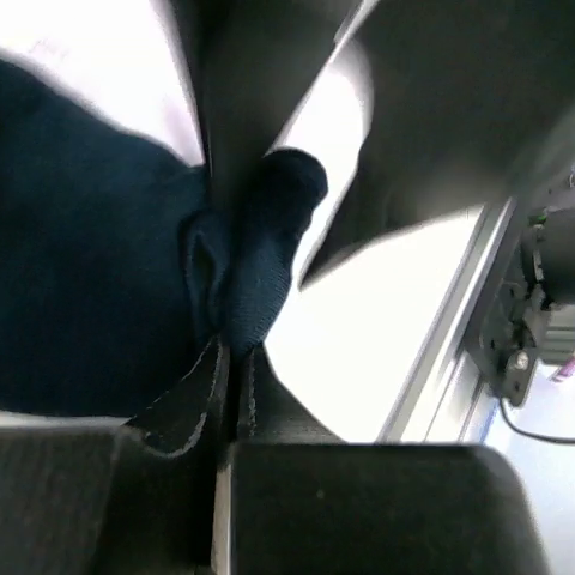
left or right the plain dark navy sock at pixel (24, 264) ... left
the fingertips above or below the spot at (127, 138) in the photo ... below
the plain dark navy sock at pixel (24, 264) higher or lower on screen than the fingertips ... higher
